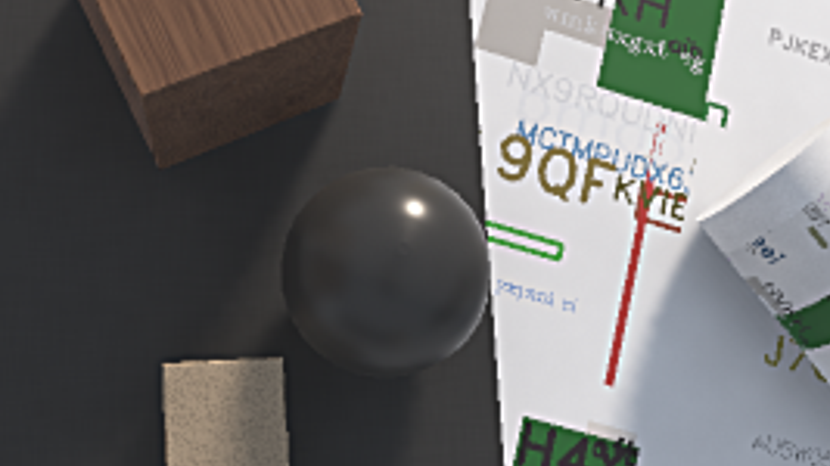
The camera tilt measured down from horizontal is 72°.
